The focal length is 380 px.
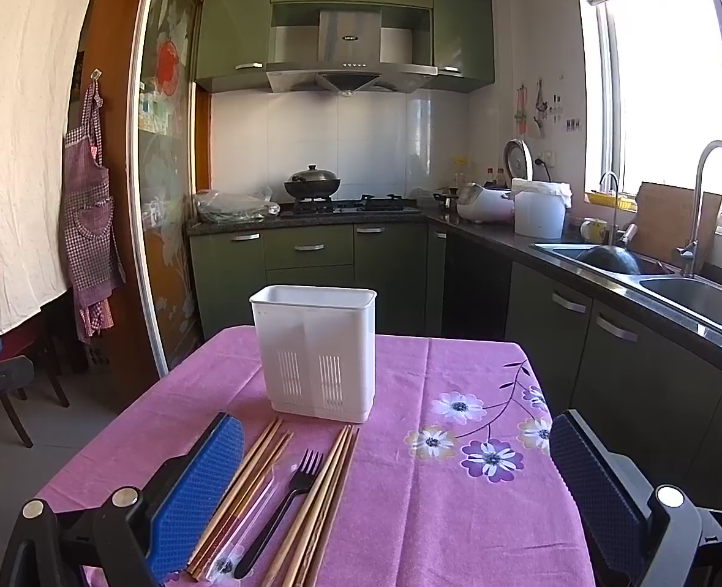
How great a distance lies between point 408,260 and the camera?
2045 millimetres

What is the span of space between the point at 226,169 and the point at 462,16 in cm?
176.4

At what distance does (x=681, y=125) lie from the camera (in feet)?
3.082

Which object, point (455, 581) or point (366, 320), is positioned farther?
point (366, 320)

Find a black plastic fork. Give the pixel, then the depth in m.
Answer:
(282, 508), 0.318 m

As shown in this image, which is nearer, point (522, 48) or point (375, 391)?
point (375, 391)

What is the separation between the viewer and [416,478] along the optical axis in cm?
35.7

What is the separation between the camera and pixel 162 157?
4.931ft

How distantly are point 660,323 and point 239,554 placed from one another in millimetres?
754

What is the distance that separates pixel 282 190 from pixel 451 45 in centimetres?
139.1

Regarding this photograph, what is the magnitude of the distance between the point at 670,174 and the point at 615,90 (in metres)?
0.511

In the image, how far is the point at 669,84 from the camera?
94.3 centimetres

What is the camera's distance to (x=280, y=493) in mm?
341

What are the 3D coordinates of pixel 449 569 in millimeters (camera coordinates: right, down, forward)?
(70, 229, 246)

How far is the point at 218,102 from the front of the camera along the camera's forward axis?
2106mm

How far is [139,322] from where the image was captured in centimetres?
135.0

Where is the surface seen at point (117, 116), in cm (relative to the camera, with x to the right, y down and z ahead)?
(-94.7, -68.6, 111.5)

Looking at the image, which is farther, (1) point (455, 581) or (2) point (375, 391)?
(2) point (375, 391)
